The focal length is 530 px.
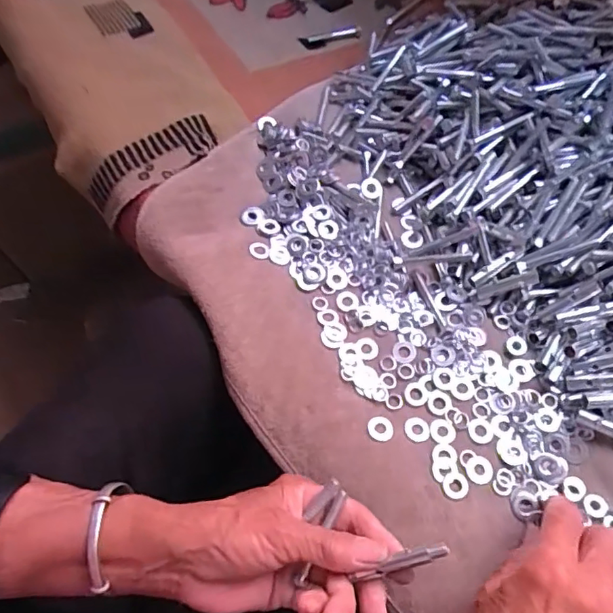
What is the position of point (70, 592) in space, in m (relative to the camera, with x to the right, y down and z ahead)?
(-0.130, 0.158, 0.290)

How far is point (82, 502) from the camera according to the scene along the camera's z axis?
0.963ft

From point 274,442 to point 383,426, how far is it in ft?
0.242

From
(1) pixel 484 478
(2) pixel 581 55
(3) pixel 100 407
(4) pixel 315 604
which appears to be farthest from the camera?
(2) pixel 581 55

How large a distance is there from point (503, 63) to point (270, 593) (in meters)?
0.424

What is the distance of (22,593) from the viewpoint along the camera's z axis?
0.290 meters

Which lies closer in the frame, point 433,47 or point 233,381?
point 233,381

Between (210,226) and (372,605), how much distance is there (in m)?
0.290

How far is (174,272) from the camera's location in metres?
0.406

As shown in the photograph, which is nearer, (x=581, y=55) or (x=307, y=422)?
(x=307, y=422)

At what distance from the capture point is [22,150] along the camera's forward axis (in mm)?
763

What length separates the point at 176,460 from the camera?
0.371 m

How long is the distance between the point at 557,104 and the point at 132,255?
2.170ft

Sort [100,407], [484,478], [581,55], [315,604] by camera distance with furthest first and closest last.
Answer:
[581,55] > [100,407] > [484,478] > [315,604]

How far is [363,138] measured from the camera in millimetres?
464

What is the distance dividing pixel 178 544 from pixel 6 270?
82.3 centimetres

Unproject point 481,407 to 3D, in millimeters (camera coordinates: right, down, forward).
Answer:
(120, 69, 357)

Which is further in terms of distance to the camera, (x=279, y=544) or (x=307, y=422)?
(x=307, y=422)

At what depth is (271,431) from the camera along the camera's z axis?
1.169ft

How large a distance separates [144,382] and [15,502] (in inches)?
4.51

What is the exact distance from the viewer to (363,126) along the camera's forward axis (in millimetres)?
468

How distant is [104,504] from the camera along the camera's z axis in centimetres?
29.0

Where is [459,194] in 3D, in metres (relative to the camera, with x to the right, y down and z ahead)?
(0.118, -0.085, 0.412)
